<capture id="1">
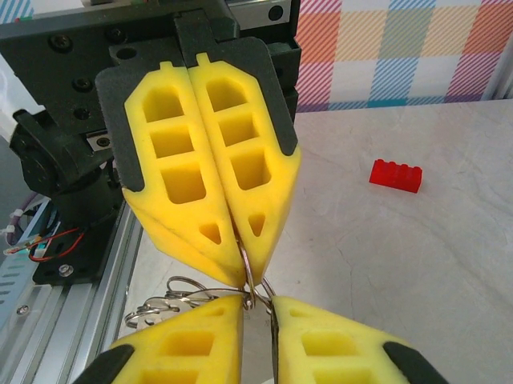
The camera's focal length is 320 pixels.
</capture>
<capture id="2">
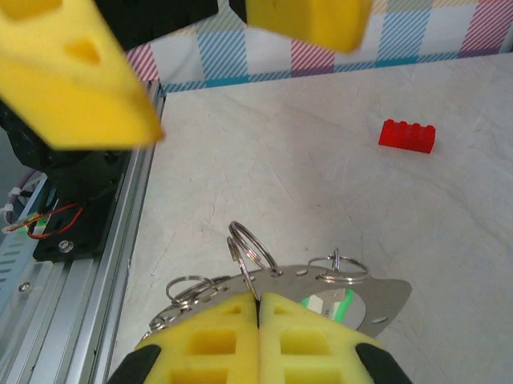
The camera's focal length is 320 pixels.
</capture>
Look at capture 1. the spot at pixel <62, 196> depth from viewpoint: 33.5 centimetres.
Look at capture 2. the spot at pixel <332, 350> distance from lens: 6.3 centimetres.
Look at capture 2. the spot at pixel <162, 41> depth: 56.8 centimetres.
